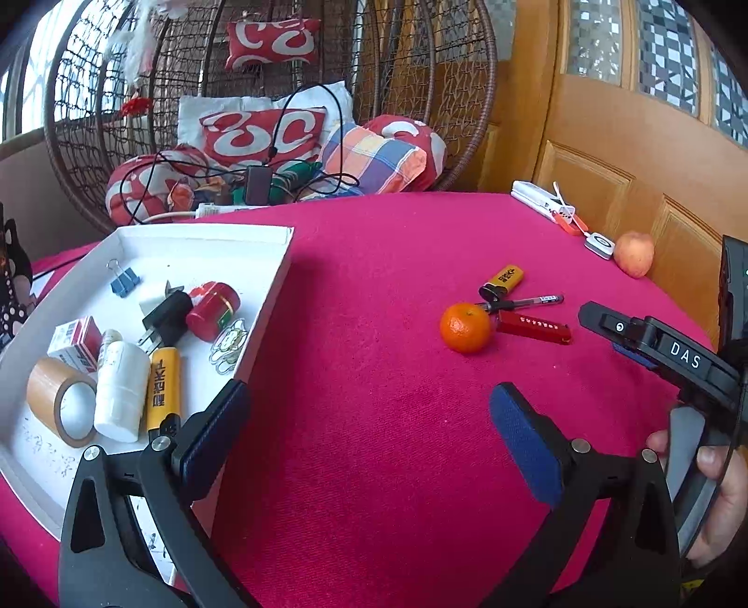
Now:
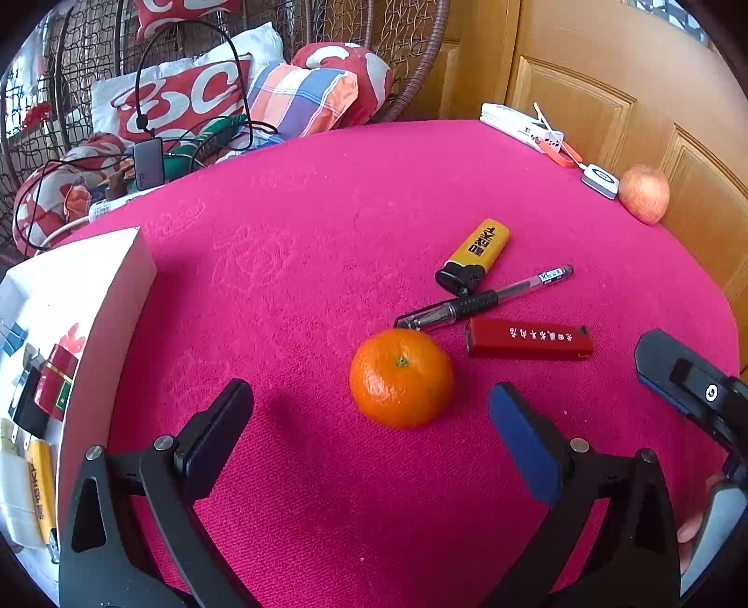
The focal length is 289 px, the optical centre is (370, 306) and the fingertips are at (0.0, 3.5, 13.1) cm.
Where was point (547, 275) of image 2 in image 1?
[545, 298]
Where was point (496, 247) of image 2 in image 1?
[515, 279]
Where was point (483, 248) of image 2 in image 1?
[506, 279]
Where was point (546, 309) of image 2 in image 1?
[543, 315]
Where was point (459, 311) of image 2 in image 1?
[491, 308]
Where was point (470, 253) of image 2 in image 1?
[499, 280]
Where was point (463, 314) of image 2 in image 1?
[495, 310]
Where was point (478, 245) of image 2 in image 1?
[504, 277]
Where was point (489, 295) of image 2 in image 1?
[509, 303]
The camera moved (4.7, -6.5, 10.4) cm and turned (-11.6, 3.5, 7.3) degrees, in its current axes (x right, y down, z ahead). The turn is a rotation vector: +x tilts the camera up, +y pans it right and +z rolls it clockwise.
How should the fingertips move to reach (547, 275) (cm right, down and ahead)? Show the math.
Same point in image 1: (545, 298)
Lens distortion: large, but it has little effect on this depth
With the camera's turn undone = (545, 298) rotated by (11.6, -3.5, -7.3) degrees = (521, 218)
Parallax in y = 218 - 275 = -57 px
Pixels from centre = 218 - 306 = -88 px
Depth = (focal length * move down - pixels from centre * move ahead) / parallax = (289 * (-6.5) - (-88) * 10.4) / (-57) = (-1878.5 - (-915.2)) / (-57) = -963.3 / (-57) = 16.9 cm
Right of the camera ≈ 12.1 cm
Down from the camera ≈ -2.1 cm
From the fingertips = (right, down, depth) - fingertips = (12.1, -2.1, 16.9) - (0.0, 3.5, 13.1) = (12.1, -5.6, 3.8) cm
If I closed now, would that point be between the fingertips? no
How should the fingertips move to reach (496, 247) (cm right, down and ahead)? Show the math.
Same point in image 1: (515, 279)
Lens distortion: small
With the camera's turn undone = (515, 279) rotated by (11.6, -3.5, -7.3) degrees = (491, 202)
Parallax in y = 202 - 247 = -45 px
Pixels from centre = 202 - 306 = -104 px
Depth = (focal length * move down - pixels from centre * move ahead) / parallax = (289 * (-6.5) - (-104) * 10.4) / (-45) = (-1878.5 - (-1081.6)) / (-45) = -796.9 / (-45) = 17.7 cm
Right of the camera ≈ 8.5 cm
Down from the camera ≈ -4.0 cm
From the fingertips = (right, down, depth) - fingertips = (8.5, -4.0, 17.7) - (0.0, 3.5, 13.1) = (8.5, -7.5, 4.6) cm
If I closed now, would that point be between the fingertips? no
